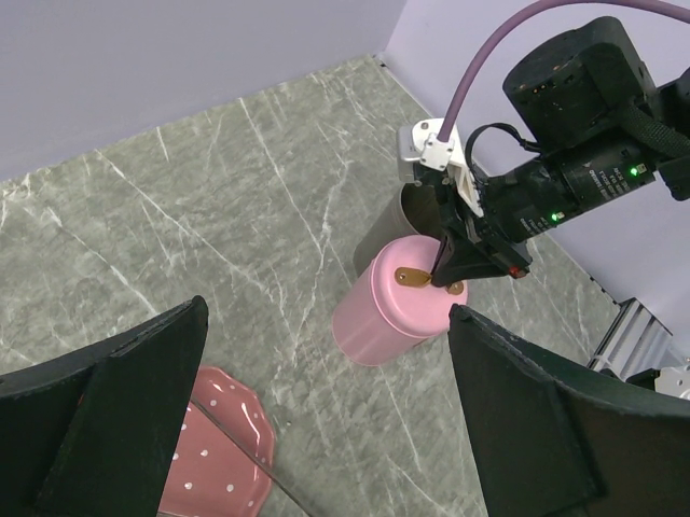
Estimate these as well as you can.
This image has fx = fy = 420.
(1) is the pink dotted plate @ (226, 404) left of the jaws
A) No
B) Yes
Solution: B
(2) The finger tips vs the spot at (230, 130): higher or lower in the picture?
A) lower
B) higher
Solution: A
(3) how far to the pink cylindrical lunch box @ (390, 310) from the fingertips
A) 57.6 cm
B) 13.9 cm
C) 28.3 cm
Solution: C
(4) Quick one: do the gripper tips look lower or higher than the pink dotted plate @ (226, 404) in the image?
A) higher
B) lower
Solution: A
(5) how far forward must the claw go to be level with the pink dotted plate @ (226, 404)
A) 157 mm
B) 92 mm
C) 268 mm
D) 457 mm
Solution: B
